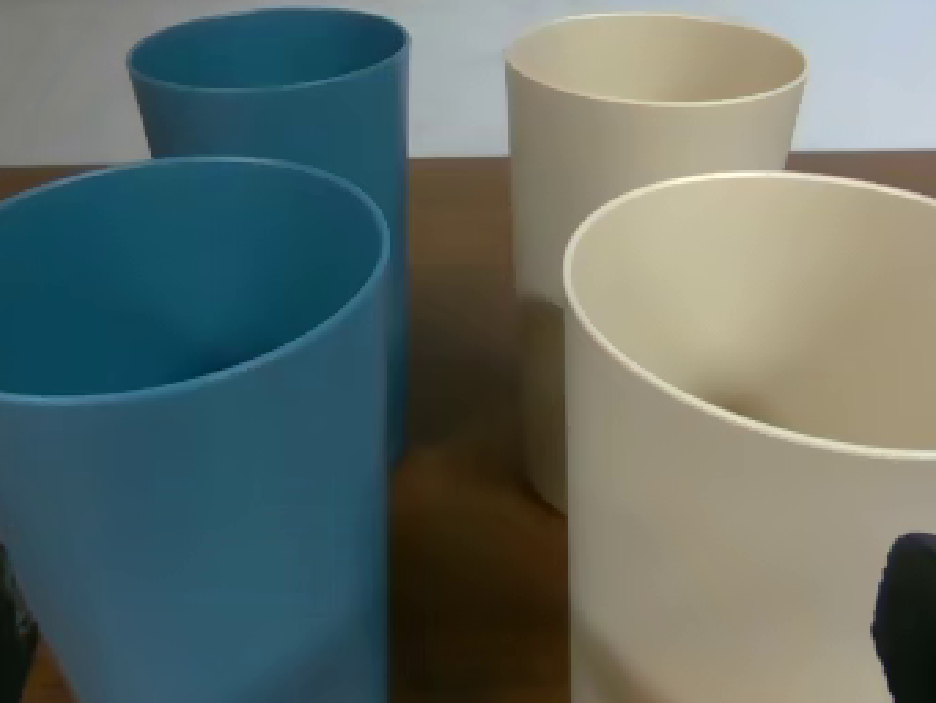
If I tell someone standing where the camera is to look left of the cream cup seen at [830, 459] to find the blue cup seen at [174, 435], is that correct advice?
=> Yes
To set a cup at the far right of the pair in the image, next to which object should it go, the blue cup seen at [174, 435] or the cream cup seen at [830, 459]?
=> The cream cup
